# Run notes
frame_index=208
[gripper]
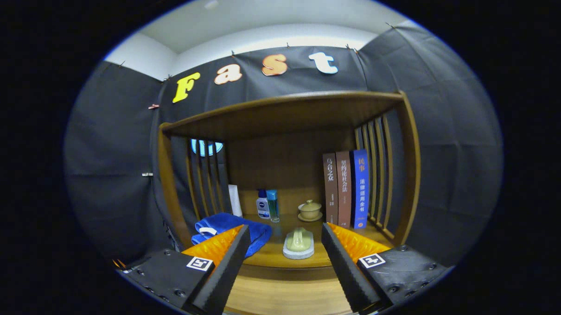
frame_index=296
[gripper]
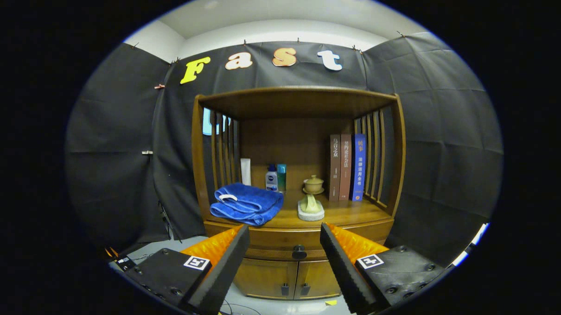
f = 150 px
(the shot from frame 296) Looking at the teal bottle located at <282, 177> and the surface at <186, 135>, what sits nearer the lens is the teal bottle located at <282, 177>.
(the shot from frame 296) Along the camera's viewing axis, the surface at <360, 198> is 0.472 m out.
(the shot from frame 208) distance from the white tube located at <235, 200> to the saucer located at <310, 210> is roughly 0.296 m
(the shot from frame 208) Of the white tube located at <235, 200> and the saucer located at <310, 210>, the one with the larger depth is the white tube.
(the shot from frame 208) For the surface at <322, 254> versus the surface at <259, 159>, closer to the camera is the surface at <322, 254>.
